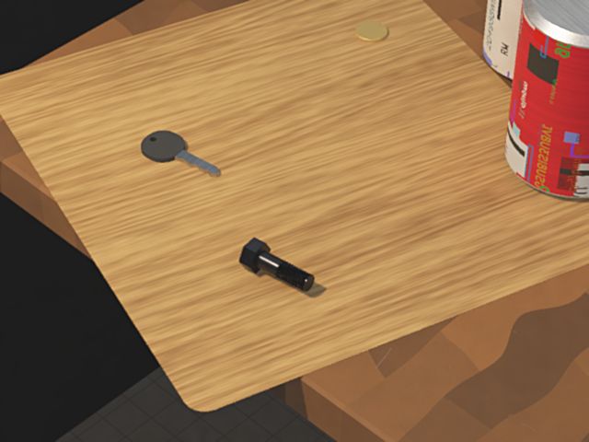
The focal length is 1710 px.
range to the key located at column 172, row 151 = 963mm
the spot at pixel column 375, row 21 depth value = 1058mm
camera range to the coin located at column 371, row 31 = 1050mm
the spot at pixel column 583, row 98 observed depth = 889mm
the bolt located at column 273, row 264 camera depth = 884mm
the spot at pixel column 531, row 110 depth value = 913mm
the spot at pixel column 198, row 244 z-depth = 912mm
